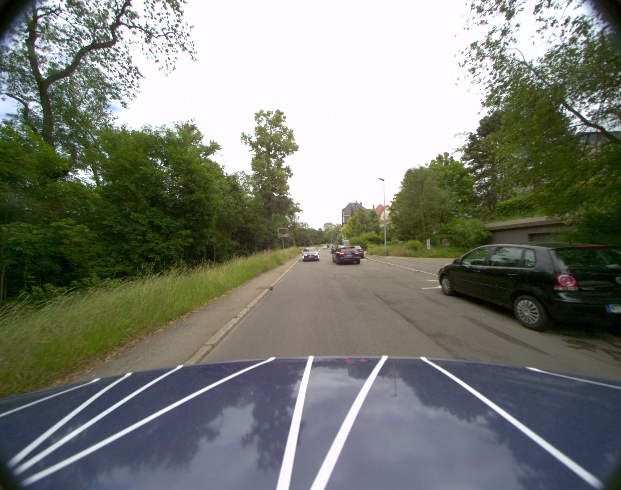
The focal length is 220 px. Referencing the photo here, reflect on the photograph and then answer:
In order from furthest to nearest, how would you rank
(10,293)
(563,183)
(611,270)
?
(10,293)
(563,183)
(611,270)

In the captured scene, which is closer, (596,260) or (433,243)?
(596,260)

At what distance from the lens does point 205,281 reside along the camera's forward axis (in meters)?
7.79

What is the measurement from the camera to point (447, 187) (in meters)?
24.9

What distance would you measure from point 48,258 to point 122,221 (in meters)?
4.00

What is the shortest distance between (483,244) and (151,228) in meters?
28.1

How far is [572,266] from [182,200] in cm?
1814

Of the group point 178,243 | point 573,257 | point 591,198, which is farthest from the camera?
point 178,243

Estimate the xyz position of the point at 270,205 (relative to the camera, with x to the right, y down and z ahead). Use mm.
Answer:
(-5110, -5264, 27205)

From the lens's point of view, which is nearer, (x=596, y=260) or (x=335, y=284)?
(x=596, y=260)

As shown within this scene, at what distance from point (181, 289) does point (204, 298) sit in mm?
642

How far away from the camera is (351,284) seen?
871 centimetres

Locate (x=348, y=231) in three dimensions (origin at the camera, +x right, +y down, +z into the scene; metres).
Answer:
(9.62, -4.11, 57.11)

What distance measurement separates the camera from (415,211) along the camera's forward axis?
24406 millimetres

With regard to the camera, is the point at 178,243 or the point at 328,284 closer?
the point at 328,284

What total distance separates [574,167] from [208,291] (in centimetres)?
1234

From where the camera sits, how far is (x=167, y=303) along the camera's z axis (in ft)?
16.3

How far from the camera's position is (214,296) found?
6925 mm

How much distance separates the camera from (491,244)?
21170mm

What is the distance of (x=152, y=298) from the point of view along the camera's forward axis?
4648 millimetres

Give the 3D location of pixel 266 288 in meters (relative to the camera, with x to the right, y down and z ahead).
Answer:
(-1.82, 1.63, 8.70)

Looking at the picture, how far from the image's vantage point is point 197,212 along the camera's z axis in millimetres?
16616

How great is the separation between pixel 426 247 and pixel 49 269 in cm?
2707
